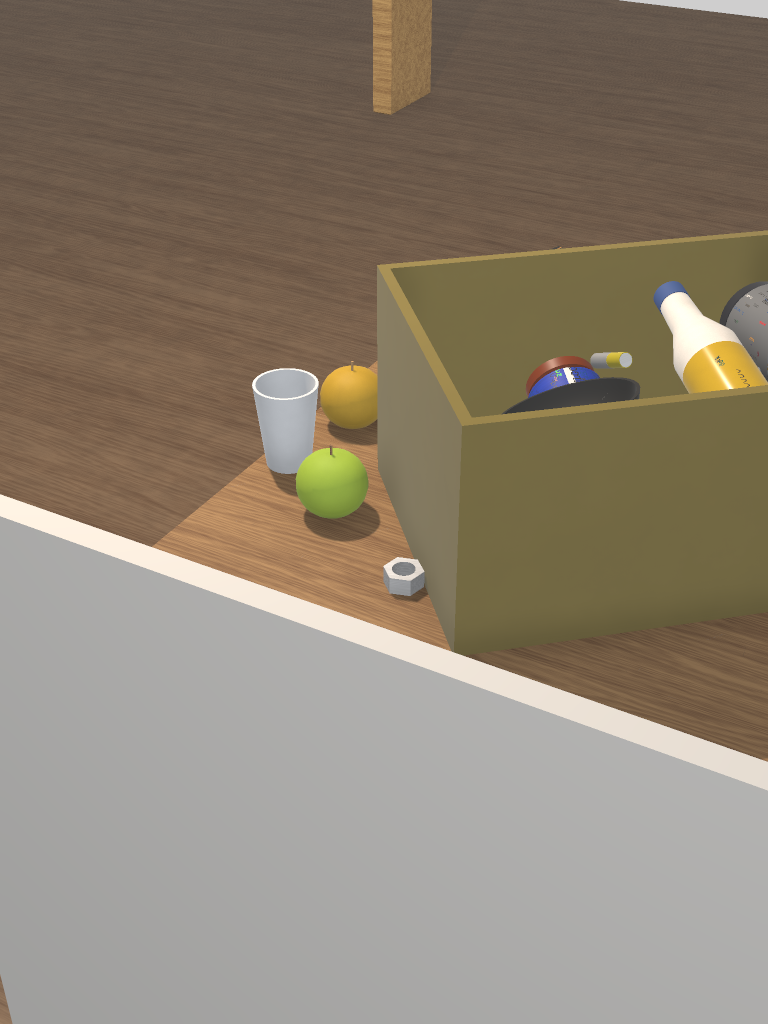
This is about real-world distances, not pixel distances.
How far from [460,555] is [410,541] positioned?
182 millimetres

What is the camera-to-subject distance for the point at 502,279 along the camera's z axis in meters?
1.25

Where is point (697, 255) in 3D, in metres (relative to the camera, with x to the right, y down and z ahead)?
(0.300, -0.245, 1.281)

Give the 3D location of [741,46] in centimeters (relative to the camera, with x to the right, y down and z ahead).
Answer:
(132.5, -172.5, 496.2)

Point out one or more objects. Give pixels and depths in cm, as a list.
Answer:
- battery (611, 360): 120.4 cm

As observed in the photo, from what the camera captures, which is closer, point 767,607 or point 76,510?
point 767,607

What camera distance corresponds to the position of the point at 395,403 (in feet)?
4.00

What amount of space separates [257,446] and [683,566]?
1.56 m

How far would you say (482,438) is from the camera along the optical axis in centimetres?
99.3

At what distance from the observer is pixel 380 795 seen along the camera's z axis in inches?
32.59

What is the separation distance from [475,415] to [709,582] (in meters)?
0.32

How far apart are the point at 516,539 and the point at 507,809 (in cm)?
31.6

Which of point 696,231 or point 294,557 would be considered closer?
point 294,557

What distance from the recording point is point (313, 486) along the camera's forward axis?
1.24m

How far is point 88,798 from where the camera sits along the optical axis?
1.00 metres

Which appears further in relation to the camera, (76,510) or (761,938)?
(76,510)

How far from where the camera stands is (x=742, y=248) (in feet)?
4.22

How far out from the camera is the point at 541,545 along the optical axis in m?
1.06
